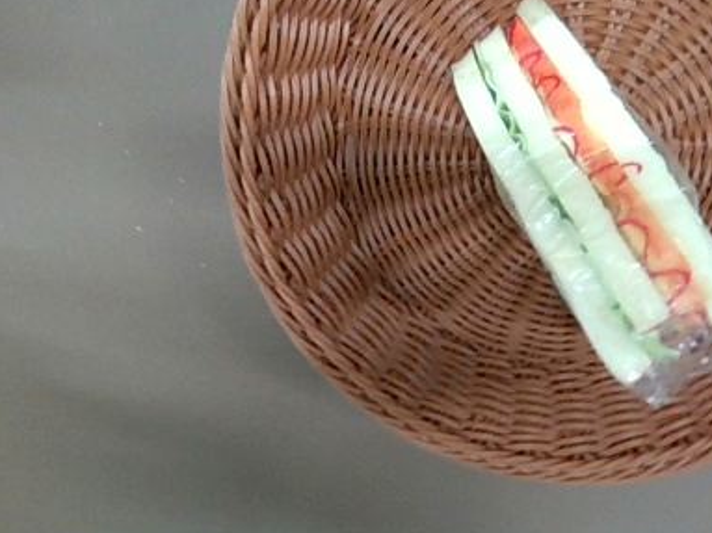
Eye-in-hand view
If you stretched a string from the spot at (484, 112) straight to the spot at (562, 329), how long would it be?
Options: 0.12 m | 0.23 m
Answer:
0.12 m
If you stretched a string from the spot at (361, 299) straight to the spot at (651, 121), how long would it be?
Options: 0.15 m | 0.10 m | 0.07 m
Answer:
0.15 m
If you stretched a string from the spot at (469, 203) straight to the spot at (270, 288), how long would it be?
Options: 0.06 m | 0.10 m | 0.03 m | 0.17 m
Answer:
0.10 m
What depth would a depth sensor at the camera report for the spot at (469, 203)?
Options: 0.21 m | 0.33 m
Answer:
0.33 m
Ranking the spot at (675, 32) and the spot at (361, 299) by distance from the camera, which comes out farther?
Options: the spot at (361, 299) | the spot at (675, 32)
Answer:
the spot at (361, 299)
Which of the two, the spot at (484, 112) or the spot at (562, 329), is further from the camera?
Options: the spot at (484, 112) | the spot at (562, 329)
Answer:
the spot at (562, 329)
